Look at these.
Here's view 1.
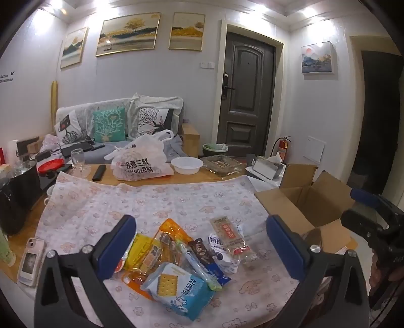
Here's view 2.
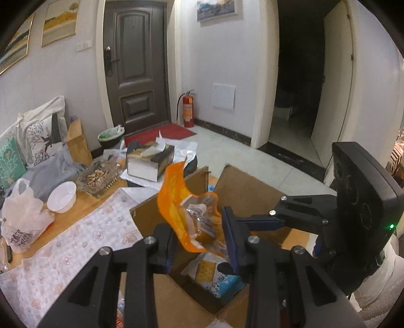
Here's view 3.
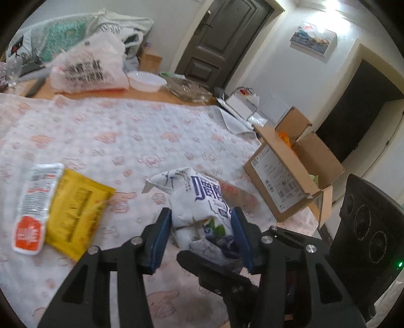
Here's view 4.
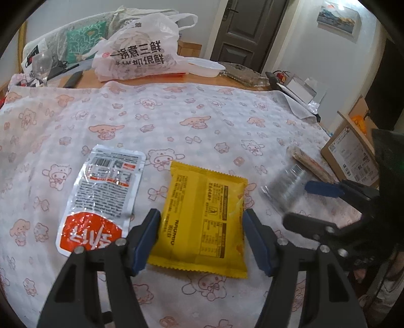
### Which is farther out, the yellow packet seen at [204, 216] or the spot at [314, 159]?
spot at [314, 159]

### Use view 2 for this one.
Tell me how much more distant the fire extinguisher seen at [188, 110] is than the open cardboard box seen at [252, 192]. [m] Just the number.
1.68

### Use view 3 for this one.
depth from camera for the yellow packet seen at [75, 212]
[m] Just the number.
0.12

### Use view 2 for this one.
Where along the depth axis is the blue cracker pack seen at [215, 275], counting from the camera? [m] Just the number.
0.22

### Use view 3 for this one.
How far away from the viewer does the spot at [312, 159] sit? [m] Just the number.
0.33

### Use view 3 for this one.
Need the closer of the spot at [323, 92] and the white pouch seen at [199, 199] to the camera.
white pouch seen at [199, 199]

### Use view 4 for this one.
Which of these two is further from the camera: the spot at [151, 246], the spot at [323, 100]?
spot at [323, 100]

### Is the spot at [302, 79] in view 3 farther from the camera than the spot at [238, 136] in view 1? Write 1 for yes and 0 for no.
0

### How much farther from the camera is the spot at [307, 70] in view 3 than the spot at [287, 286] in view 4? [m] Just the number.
1.14

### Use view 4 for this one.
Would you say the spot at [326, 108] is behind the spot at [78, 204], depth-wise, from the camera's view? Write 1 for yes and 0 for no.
1

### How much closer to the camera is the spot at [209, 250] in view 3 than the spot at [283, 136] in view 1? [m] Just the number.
2.01

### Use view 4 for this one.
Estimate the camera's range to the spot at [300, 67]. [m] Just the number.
1.37

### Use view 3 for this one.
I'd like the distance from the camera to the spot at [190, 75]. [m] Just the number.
1.85

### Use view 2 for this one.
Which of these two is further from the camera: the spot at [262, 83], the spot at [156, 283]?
spot at [262, 83]

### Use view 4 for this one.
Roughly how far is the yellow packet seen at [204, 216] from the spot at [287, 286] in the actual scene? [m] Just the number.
0.08

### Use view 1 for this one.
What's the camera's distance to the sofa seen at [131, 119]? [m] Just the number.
1.56

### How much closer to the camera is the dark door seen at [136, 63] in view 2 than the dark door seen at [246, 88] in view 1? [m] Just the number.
0.49

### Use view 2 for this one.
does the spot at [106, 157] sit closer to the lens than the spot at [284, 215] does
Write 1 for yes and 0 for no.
0

